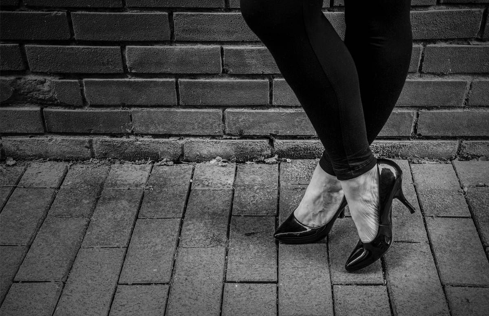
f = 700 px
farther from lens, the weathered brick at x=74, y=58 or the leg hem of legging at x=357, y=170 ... the weathered brick
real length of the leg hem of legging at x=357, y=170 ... 0.08 meters
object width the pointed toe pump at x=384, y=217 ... 0.07 meters
